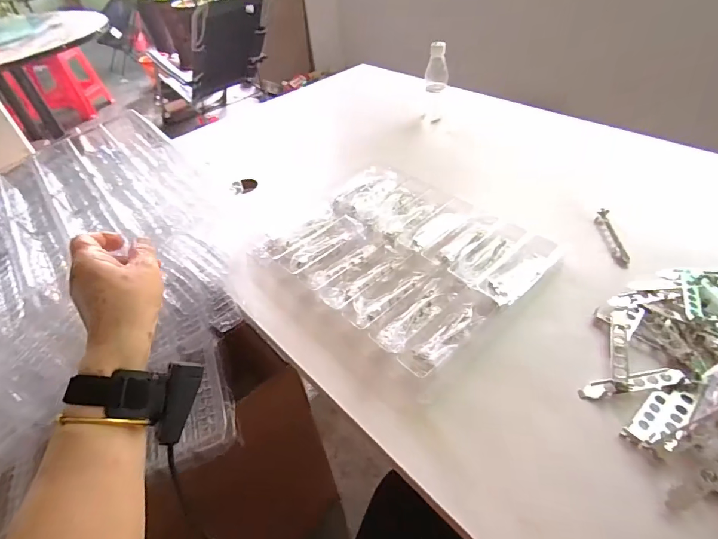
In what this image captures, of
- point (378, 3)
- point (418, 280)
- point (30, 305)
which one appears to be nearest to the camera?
point (30, 305)

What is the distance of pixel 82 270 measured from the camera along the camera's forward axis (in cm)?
33.9

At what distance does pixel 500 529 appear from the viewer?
388 mm

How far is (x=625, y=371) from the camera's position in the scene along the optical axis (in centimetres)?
46.4

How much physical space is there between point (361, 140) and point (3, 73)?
88.14 inches

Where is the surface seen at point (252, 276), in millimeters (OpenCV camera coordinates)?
(-172, 11, 636)

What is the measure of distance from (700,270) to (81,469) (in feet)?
2.472

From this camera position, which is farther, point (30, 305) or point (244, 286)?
point (244, 286)

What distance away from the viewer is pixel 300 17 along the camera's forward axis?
7.508ft

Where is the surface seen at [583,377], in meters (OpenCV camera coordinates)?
(0.275, 0.132, 0.480)

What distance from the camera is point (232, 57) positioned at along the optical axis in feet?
6.581

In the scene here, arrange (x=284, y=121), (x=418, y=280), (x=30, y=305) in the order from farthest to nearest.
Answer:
(x=284, y=121) → (x=418, y=280) → (x=30, y=305)

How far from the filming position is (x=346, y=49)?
7.519 ft

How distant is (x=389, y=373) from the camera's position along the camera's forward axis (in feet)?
1.651

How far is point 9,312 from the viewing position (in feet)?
1.335

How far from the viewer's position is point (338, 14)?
219.2cm

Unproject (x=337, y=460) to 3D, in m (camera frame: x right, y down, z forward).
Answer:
(-0.065, 0.566, 1.166)

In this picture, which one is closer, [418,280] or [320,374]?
[320,374]

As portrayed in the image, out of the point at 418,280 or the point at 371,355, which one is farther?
the point at 418,280

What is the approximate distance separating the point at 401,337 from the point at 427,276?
0.409ft

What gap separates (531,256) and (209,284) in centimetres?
49.5

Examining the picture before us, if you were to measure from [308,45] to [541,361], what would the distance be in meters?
2.486

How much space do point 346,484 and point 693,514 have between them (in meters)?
0.942
